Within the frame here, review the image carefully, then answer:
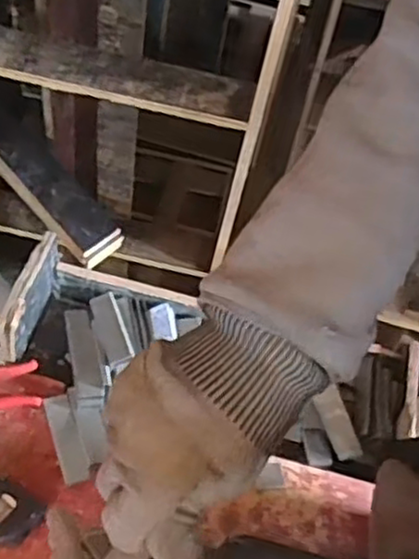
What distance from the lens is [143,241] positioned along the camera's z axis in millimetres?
1062

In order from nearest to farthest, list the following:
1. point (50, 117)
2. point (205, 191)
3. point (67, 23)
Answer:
1. point (67, 23)
2. point (50, 117)
3. point (205, 191)

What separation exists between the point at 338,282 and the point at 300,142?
4.489ft

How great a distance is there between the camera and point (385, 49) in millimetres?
367

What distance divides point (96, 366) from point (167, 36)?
1.13m

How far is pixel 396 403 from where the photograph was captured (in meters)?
0.86

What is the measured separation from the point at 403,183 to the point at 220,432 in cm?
14.6

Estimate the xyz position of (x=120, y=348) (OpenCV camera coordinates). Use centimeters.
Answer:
(-10.3, 8.0, 82.0)

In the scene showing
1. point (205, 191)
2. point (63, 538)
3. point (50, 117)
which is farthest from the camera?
point (205, 191)

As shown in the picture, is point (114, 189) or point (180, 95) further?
point (114, 189)

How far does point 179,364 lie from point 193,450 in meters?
0.05

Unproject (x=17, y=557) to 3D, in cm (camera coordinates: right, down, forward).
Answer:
(-19.5, 28.3, 70.0)

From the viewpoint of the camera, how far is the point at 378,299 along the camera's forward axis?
14.13 inches

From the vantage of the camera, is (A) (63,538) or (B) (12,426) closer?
(A) (63,538)

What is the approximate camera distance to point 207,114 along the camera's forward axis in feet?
2.59

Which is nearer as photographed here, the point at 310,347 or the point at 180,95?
the point at 310,347

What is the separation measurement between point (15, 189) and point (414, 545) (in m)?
0.79

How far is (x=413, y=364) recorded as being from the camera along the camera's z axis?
0.85m

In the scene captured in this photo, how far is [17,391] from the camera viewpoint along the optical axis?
80.0 centimetres

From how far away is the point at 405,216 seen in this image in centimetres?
35.2

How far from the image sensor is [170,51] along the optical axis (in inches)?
70.33

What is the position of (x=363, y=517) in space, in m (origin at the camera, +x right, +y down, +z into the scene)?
(0.167, 0.258, 0.772)

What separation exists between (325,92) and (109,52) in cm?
128.3
